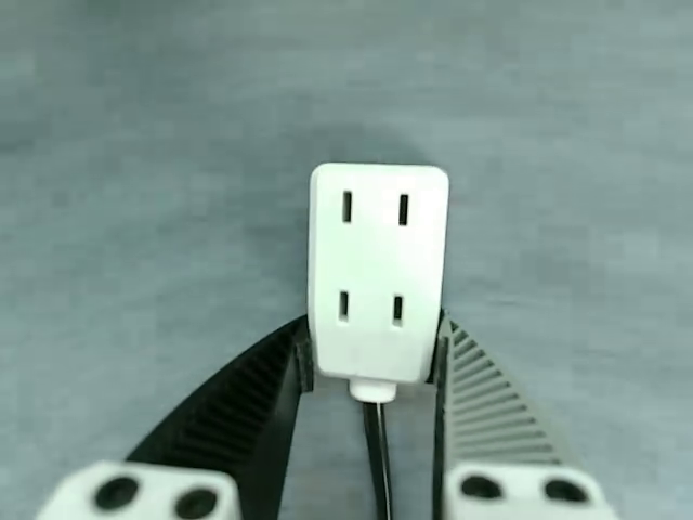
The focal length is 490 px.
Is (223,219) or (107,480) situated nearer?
(107,480)

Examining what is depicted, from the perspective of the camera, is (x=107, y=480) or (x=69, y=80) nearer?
(x=107, y=480)

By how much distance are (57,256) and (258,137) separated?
84 mm

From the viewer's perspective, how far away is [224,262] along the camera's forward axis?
16.8 cm

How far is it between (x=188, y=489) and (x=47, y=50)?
0.158 meters

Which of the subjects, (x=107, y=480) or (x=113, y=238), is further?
(x=113, y=238)

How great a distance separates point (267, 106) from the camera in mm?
158

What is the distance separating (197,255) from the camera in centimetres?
16.9

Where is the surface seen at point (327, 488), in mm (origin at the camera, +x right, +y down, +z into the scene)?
(-3, 77, 163)

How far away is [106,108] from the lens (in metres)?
0.166

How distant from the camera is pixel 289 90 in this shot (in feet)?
0.511

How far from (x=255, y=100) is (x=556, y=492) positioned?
133mm

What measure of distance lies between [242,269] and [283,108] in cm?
5.5

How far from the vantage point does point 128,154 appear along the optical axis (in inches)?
6.58

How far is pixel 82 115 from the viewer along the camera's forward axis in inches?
6.61

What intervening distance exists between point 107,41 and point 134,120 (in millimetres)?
27

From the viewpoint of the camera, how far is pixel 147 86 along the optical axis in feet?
0.535

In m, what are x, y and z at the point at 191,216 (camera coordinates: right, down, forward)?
(-0.050, -0.013, 0.167)

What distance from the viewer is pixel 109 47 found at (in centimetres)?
16.3

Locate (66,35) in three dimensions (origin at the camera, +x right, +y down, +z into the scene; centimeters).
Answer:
(-9.0, -7.3, 16.4)
